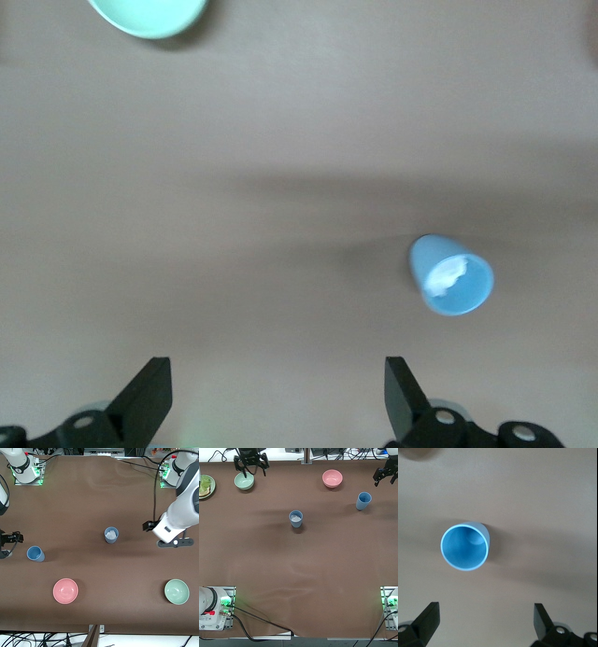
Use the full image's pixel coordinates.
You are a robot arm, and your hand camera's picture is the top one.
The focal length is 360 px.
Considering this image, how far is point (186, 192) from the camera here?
1.609 ft

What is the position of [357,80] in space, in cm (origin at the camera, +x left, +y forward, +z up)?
(-6.8, 44.5, 18.2)

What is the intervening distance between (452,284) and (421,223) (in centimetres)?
9.3

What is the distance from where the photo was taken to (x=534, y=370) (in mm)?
599

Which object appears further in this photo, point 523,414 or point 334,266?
point 523,414

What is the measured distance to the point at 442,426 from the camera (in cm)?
9.9

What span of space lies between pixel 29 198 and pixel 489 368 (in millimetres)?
743

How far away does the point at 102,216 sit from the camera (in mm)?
500

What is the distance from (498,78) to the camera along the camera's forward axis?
0.445 meters

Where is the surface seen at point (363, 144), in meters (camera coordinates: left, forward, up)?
(-0.079, 0.471, 0.109)

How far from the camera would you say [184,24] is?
0.382m

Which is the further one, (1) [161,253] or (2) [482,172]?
(1) [161,253]

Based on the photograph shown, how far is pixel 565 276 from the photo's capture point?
0.541 m

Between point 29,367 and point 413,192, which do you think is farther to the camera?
point 29,367

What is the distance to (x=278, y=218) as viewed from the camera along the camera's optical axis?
504 millimetres

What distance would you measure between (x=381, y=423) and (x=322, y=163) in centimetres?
47.3

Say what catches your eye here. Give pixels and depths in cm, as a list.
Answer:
- upright blue cup (450, 275): 49.6 cm

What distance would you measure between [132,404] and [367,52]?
43.7cm
